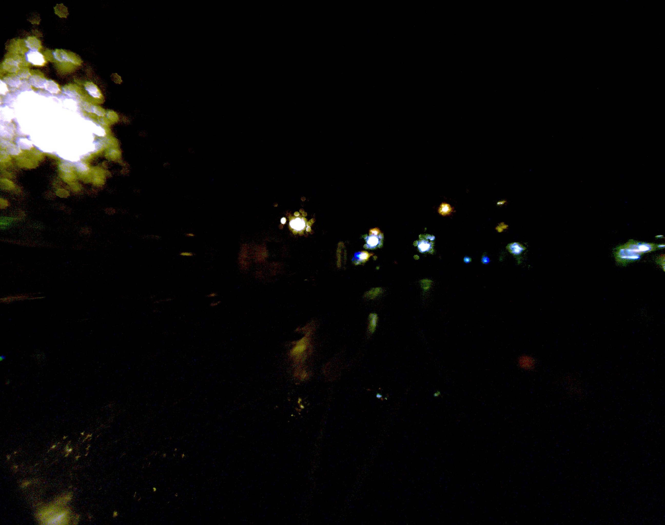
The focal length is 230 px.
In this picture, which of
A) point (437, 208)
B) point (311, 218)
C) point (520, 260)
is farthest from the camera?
point (437, 208)

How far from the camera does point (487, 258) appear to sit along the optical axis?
3631cm

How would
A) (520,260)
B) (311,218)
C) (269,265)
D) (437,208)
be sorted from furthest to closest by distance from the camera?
(437,208)
(520,260)
(311,218)
(269,265)

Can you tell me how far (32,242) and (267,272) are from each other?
925 cm

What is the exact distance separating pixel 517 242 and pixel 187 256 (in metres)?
40.2

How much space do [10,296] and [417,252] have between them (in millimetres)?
51645

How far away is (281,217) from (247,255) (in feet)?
12.3

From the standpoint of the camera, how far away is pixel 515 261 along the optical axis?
1325 inches

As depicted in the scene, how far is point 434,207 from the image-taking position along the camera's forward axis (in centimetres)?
4558

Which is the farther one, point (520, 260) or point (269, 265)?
point (520, 260)

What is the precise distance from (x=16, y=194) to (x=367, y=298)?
10.7m

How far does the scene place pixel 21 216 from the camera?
519cm

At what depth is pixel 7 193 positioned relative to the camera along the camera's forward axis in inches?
196

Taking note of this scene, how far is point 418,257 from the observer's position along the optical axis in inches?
1958

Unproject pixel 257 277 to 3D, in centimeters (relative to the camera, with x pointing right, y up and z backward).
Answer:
(-437, -70, -1339)

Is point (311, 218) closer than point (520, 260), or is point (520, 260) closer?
point (311, 218)

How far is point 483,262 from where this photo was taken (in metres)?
37.2

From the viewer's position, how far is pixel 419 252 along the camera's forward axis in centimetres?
4966

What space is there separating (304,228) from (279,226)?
110 inches

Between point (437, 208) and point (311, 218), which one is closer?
point (311, 218)

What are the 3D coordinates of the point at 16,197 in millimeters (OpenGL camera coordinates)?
(-6924, 1486, -5101)

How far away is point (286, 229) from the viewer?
15736 mm

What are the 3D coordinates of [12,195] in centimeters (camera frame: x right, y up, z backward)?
(-696, 151, -506)
